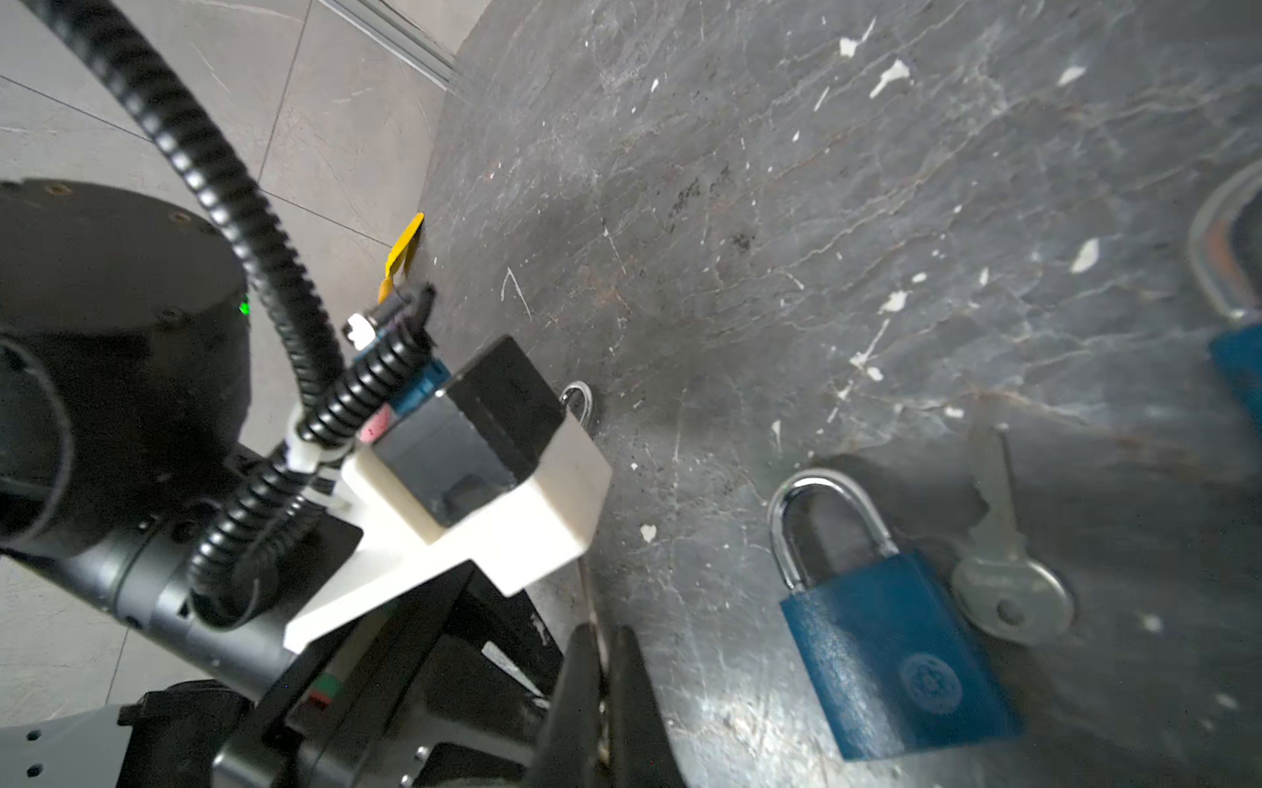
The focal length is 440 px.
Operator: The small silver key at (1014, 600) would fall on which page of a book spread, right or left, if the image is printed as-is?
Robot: right
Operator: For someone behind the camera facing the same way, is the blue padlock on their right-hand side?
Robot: yes
